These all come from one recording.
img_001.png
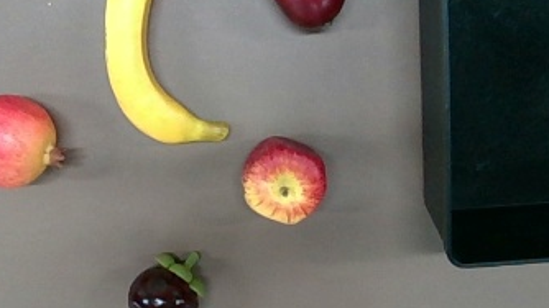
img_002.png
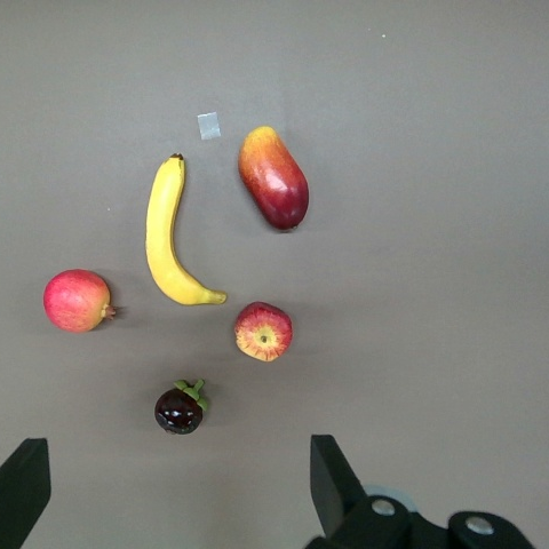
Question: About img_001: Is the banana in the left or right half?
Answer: left

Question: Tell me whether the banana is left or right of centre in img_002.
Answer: left

